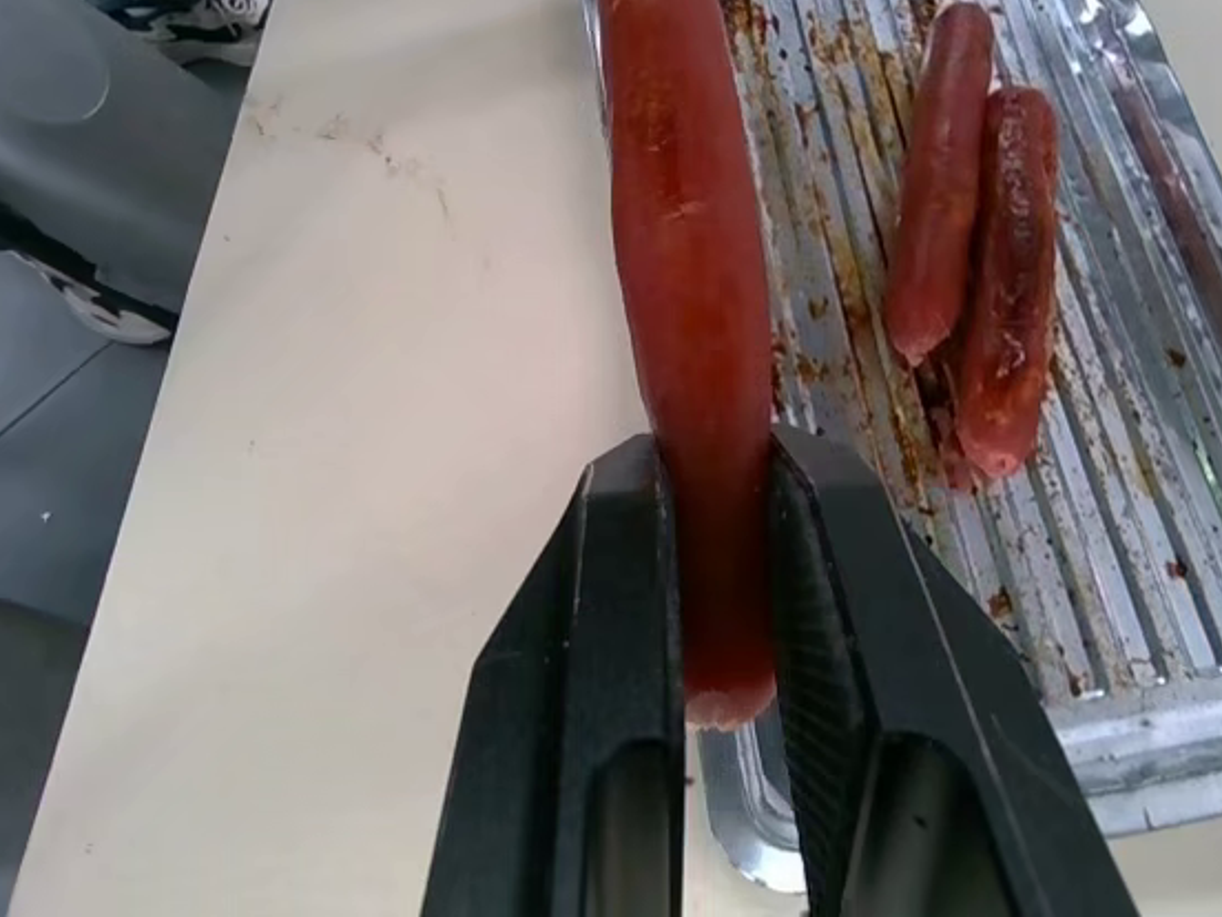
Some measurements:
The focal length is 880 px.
The direction the glossy red sausage located at (x=1006, y=357) must move sideways to be horizontally centred in the image is left.
To be in the horizontal centre of the wrist-camera image, the shiny ridged silver tray located at (x=1183, y=574) would need to be nudged to the left.
For the shiny ridged silver tray located at (x=1183, y=574) versus the glossy red sausage located at (x=1006, y=357) in the camera frame, the vertical direction is down.
